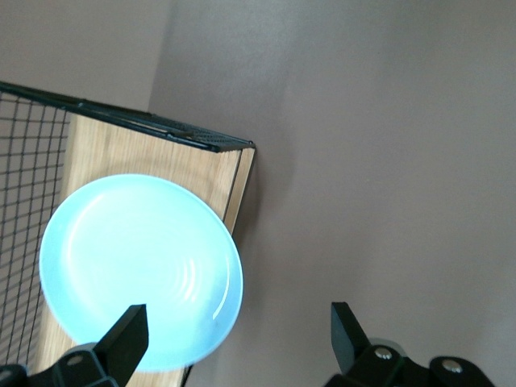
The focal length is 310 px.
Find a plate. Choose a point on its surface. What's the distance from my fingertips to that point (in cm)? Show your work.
Where the fingertips would meet: pixel (239, 308), depth ~ 16.4 cm
Plate: pixel (131, 239), depth ~ 27.7 cm
Ahead = object depth - fingertip depth = 27.7 - 16.4 = 11.3 cm
Right of the fingertips ~ -10.4 cm
Down from the fingertips ~ -2.0 cm
Distance = sqrt(ahead**2 + right**2 + down**2) = sqrt(11.3**2 + (-10.4)**2 + (-2.0)**2) = 15.5 cm
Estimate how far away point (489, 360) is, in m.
0.455
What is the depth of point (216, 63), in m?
0.409
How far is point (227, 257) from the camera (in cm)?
26.9
